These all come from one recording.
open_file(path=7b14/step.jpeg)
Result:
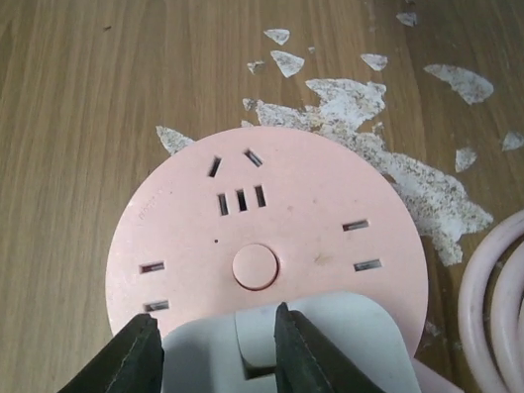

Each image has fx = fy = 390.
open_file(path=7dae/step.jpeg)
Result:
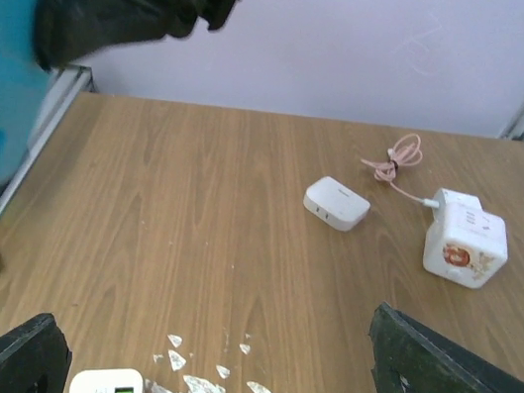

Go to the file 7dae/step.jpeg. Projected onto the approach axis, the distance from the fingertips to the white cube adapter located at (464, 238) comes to 24 cm.
